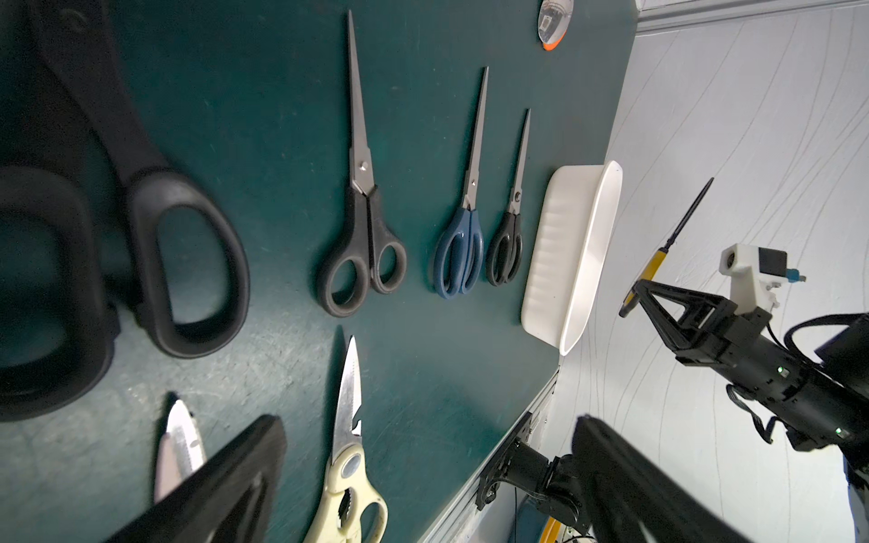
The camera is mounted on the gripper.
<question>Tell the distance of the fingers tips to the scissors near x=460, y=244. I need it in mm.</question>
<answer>165</answer>
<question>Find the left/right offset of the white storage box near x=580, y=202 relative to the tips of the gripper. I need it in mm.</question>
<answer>right by 177</answer>
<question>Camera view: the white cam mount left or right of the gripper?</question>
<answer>right</answer>
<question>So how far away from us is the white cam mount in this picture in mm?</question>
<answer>338</answer>
